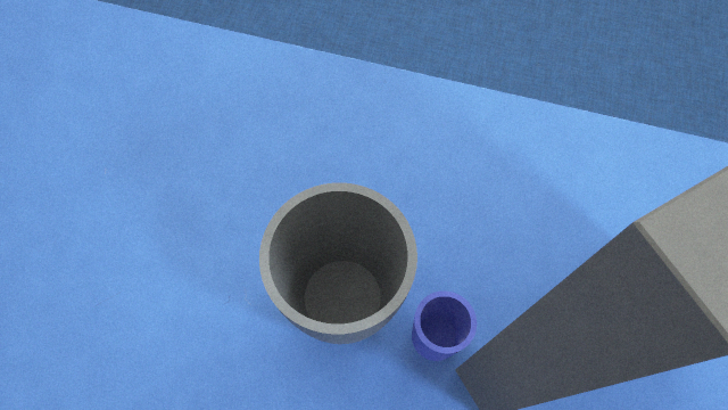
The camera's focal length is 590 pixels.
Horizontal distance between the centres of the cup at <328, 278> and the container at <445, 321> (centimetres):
5.9 cm
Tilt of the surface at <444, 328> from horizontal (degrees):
1°
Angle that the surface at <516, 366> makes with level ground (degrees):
90°
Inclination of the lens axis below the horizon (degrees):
68°
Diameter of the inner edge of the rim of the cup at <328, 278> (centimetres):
6.5 cm
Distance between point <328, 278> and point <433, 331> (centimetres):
7.0 cm
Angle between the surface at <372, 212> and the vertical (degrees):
3°
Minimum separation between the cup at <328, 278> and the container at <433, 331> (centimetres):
0.9 cm
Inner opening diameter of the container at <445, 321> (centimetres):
2.7 cm
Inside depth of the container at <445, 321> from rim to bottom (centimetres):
4.0 cm
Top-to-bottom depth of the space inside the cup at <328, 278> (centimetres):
8.4 cm
